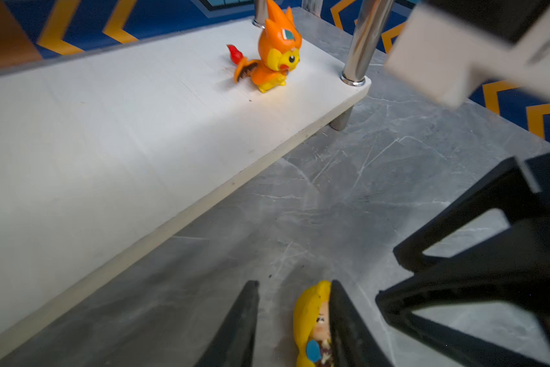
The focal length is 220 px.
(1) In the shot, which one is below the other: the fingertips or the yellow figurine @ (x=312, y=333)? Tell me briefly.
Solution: The yellow figurine @ (x=312, y=333) appears below the fingertips in the shot.
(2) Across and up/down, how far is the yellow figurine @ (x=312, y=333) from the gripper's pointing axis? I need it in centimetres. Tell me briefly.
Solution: Shift 1.3 centimetres to the right and 5.3 centimetres down.
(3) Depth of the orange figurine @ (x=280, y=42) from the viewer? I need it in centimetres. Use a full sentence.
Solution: The orange figurine @ (x=280, y=42) appears at a camera distance of 17.5 centimetres.
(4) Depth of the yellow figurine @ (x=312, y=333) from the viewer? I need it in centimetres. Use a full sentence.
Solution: The yellow figurine @ (x=312, y=333) appears at a camera distance of 13.0 centimetres.
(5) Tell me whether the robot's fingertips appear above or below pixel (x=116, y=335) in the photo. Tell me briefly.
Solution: The robot's fingertips appear above pixel (x=116, y=335) in the photo.
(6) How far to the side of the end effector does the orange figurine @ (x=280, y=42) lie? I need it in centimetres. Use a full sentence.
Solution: The lateral shift required before the jaws line up with the orange figurine @ (x=280, y=42) is 0.8 centimetres to the left.
